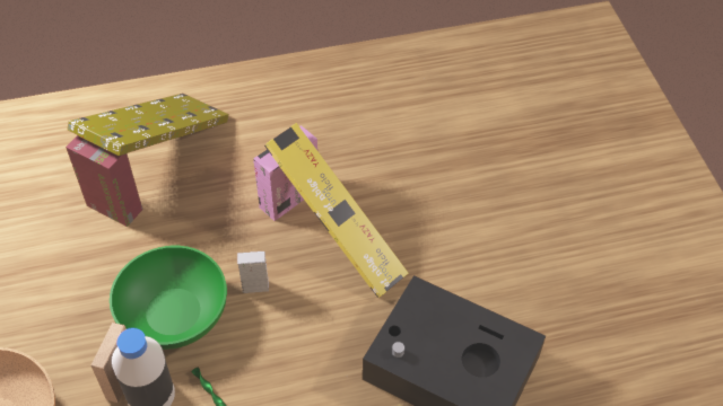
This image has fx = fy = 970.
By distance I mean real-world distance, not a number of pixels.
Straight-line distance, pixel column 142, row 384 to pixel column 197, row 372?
10.0 centimetres
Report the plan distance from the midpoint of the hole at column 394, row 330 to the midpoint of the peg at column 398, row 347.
2.8 centimetres
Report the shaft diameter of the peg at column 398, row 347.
1.3 centimetres
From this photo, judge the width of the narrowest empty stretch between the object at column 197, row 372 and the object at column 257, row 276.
11.4 centimetres
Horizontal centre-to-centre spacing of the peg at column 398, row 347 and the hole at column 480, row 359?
9.4 centimetres
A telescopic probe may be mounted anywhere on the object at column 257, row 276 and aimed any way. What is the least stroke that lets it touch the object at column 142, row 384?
14.2 centimetres
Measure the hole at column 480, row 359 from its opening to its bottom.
1.6 centimetres
